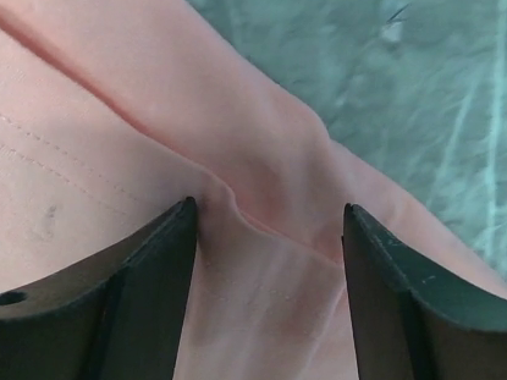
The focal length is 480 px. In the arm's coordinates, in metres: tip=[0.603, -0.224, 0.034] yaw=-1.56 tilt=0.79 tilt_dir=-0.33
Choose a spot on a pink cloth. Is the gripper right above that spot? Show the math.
Pink cloth: pixel (73, 100)
Where the gripper would land: (268, 212)
Gap right in the picture ≈ -0.055 m
Gap up in the picture ≈ 0.035 m
Picture right, in the arm's axes = (cos(yaw), sin(yaw)) = (cos(-1.56), sin(-1.56)) = (0.011, -1.000)
Picture up, in the arm's axes = (-sin(yaw), cos(yaw)) = (1.000, 0.011)
Move = gap right × picture right + gap up × picture up = -0.055 × (0.011, -1.000) + 0.035 × (1.000, 0.011) = (0.034, 0.055) m
Target = tip + move = (0.603, -0.224) + (0.034, 0.055) = (0.637, -0.169) m
Length of the move = √(0.034² + 0.055²) = 0.065 m
Lined up (within 0.02 m)? 0.065 ≥ 0.02, so no
